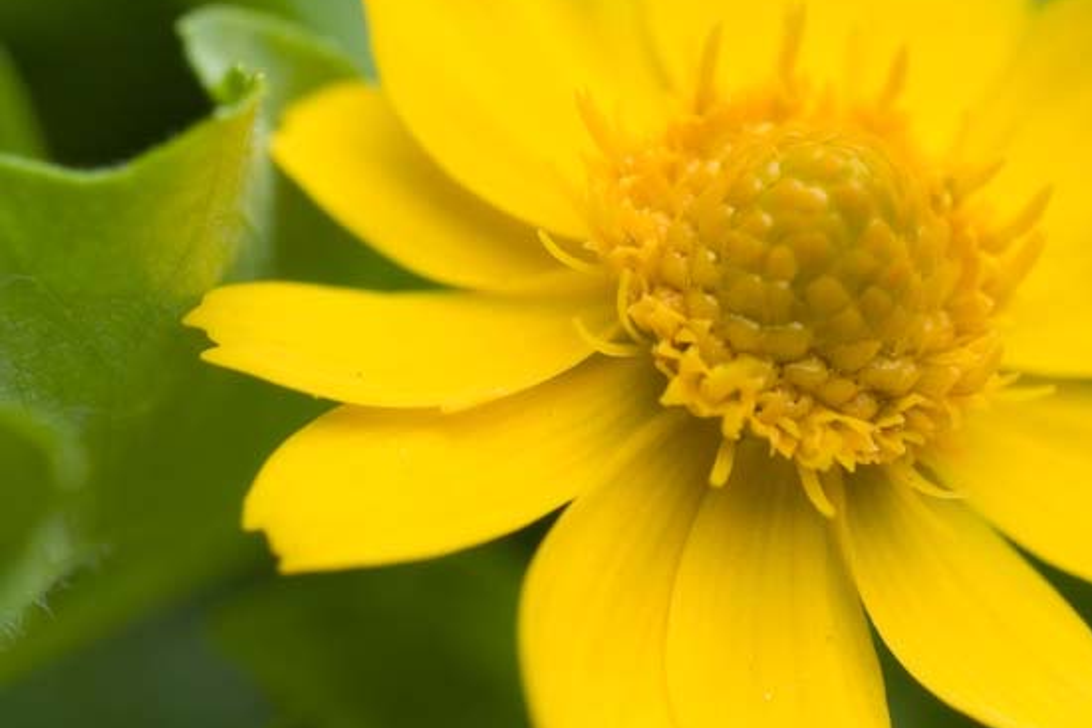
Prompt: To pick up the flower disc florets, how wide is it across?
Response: 1.1 cm

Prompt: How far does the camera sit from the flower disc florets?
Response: 8.0 cm

